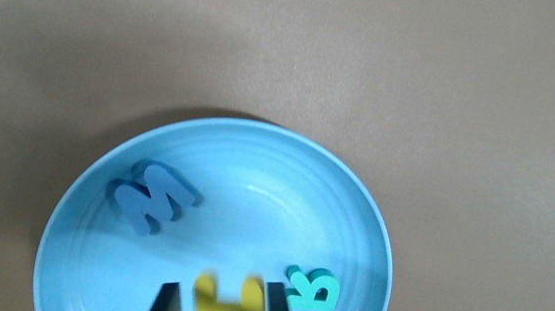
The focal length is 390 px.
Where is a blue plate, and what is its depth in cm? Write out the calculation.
Position in the image: (280, 204)
Opposite edges: (36, 258), (390, 258)
Span in pixels = 390 − 36 = 354 px
Real span ≈ 18.9 cm
Distance = focal length × real span ÷ span in pixels = 390 × 18.9 ÷ 354 = 20.8 cm
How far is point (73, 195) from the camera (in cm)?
19.3
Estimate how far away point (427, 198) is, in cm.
24.5
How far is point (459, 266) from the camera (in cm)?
26.0
